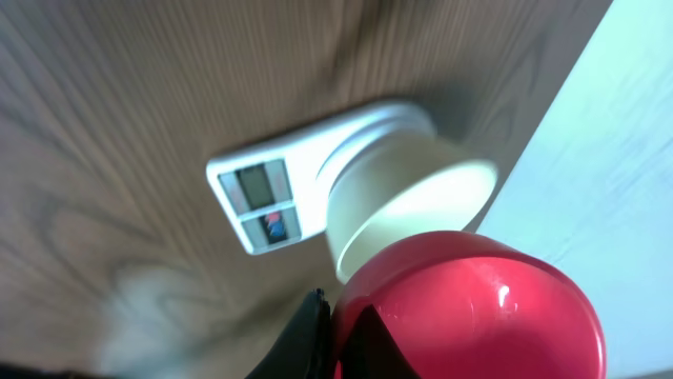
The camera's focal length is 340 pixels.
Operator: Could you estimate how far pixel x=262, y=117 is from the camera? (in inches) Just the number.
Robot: 10.6
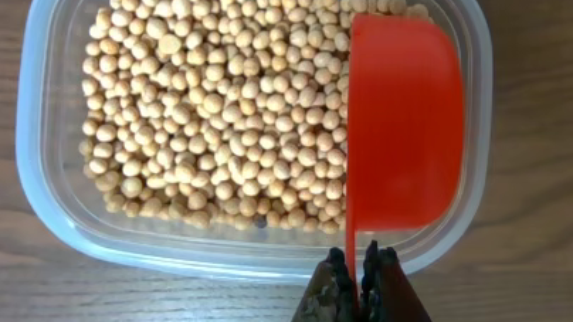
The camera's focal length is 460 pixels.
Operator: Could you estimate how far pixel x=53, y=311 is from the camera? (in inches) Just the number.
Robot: 9.7
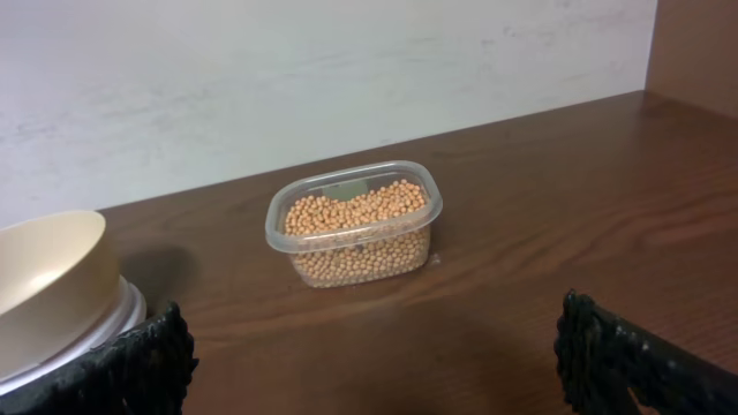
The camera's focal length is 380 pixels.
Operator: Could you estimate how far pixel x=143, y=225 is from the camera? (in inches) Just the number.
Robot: 21.3
